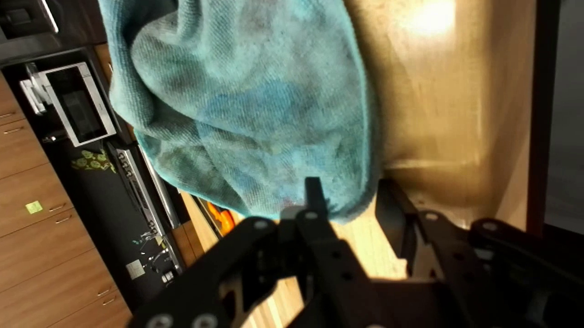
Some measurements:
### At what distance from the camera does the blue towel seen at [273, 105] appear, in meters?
0.188

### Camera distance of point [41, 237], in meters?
2.459

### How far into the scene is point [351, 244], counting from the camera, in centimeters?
21.6

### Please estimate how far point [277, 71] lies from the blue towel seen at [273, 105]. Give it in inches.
0.7

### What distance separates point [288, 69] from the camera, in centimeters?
18.0

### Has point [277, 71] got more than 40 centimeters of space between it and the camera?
no

